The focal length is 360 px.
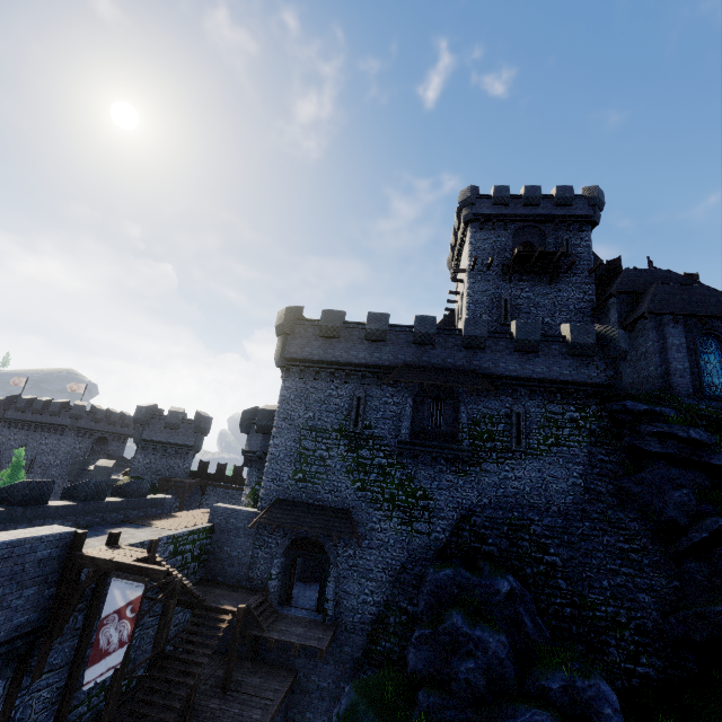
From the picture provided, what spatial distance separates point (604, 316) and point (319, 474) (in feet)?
77.4

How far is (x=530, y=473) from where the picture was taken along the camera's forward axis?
19.8 meters

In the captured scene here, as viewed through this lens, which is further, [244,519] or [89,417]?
[89,417]

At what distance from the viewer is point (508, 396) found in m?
21.2

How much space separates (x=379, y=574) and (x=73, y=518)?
14735 millimetres

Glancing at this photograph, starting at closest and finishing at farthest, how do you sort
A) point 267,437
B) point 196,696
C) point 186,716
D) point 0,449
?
1. point 186,716
2. point 196,696
3. point 267,437
4. point 0,449

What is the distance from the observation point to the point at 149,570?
1094 cm

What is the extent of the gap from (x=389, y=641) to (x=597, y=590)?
10.3m

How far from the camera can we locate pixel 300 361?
23.2 m

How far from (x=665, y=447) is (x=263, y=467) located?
24.2 metres

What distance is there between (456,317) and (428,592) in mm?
25359

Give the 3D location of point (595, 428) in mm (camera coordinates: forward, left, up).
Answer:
(20047, -12999, -3727)

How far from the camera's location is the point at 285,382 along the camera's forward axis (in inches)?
917

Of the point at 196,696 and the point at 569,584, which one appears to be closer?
the point at 196,696

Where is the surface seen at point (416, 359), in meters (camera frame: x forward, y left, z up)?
(22.20, -3.43, 0.10)

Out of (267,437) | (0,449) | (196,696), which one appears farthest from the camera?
(0,449)

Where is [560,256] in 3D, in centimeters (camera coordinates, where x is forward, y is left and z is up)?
(2719, -1500, 786)

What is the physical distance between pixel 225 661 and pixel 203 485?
68.5 feet

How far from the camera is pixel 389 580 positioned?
752 inches

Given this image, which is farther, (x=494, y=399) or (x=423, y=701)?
(x=494, y=399)

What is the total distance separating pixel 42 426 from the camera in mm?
45500

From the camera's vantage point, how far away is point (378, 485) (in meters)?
20.6

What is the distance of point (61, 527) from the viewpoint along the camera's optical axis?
11711mm
